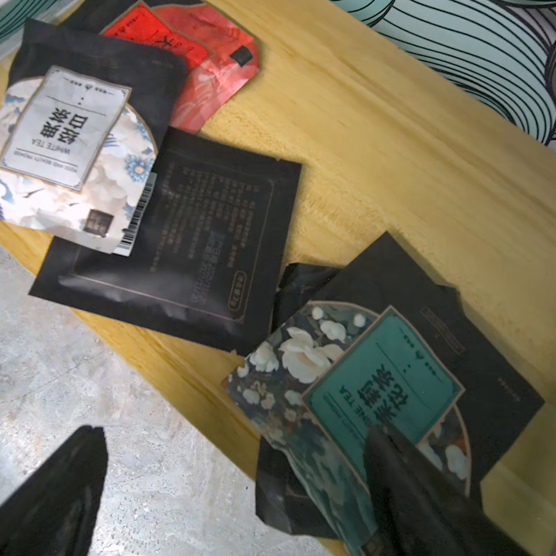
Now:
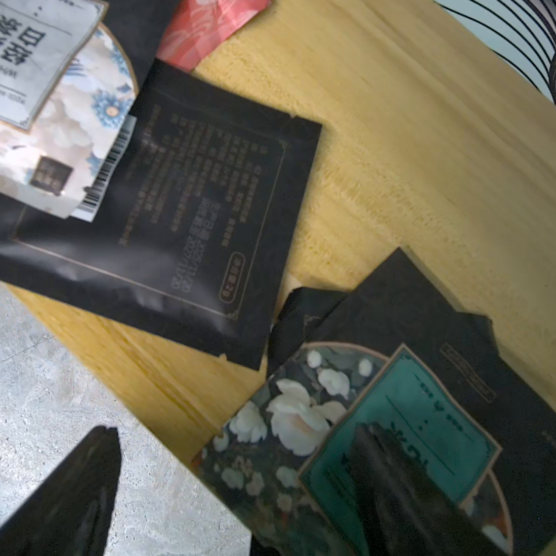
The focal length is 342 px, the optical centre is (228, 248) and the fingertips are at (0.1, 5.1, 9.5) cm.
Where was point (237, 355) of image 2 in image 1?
[244, 350]
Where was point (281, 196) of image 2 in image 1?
[272, 224]
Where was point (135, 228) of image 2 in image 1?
[161, 258]
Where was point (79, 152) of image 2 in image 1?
[117, 203]
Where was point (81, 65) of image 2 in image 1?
[114, 138]
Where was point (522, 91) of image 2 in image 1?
[485, 118]
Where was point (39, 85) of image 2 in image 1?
[86, 157]
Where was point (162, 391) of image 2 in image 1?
[188, 383]
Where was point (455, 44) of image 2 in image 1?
[420, 83]
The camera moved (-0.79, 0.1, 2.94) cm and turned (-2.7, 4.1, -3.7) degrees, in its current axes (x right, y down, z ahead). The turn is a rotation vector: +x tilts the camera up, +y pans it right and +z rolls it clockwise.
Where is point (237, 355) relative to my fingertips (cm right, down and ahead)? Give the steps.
Match in image 1: (244, 350)
Lens distortion: small
Without the rotation = (244, 350) rotated by (2.7, -4.1, 3.7) degrees = (213, 333)
Parallax in x = 213 - 237 = -24 px
Pixels from centre = 213 - 228 = -15 px
Depth = (focal length · move right - pixels from centre · move ahead) / parallax = (342 · (-0.79) - (-15) · 2.94) / (-24) = (-270.18 - (-44.1)) / (-24) = -226.08 / (-24) = 9.4 cm
Right of the camera ≈ 0.2 cm
Down from the camera ≈ 2.8 cm
From the fingertips = (right, down, depth) - fingertips = (0.2, 2.8, 9.4) - (0.1, 5.1, 9.5) = (0.1, -2.3, -0.1) cm
Between the fingers? no
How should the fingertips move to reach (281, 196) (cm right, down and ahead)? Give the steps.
Match in image 1: (272, 224)
Lens distortion: small
Without the rotation = (272, 224) rotated by (2.7, -4.1, 3.7) degrees = (249, 210)
Parallax in x = 249 - 281 = -32 px
Pixels from centre = 249 - 228 = 21 px
Depth = (focal length · move right - pixels from centre · move ahead) / parallax = (342 · (-0.79) - 21 · 2.94) / (-32) = (-270.18 - 61.74) / (-32) = -331.92 / (-32) = 10.4 cm
Right of the camera = (x - centre x) · depth / focal length = (281 - 228) · 10.4 / 342 = 1.6 cm
Down from the camera = (y - centre y) · depth / focal length = (196 - 248) · 10.4 / 342 = -1.6 cm
From the fingertips = (right, down, depth) - fingertips = (1.6, -1.6, 10.4) - (0.1, 5.1, 9.5) = (1.5, -6.7, 0.9) cm
Between the fingers? no
